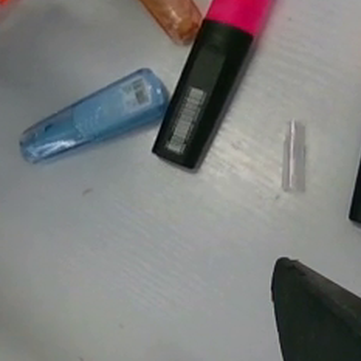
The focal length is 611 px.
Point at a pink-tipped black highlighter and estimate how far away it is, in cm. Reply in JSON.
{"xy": [215, 84], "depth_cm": 29.7}
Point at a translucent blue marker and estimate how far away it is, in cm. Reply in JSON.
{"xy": [95, 113], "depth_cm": 31.7}
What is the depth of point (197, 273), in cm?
30.4
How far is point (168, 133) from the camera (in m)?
0.304
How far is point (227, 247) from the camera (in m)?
0.300
